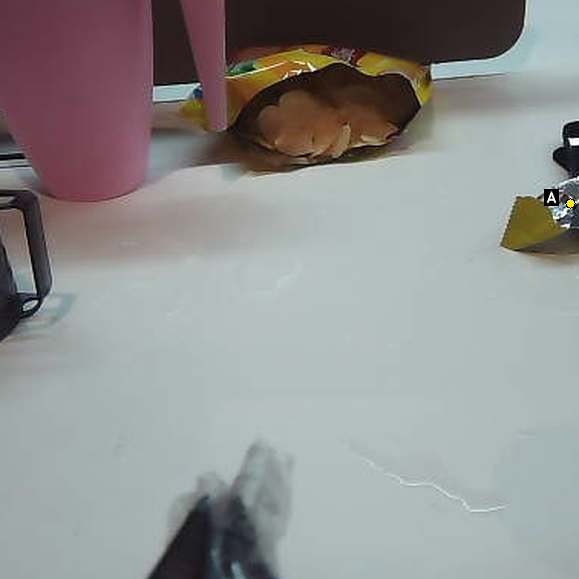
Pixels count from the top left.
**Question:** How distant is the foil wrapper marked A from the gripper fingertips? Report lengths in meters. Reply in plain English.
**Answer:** approx 0.393 meters

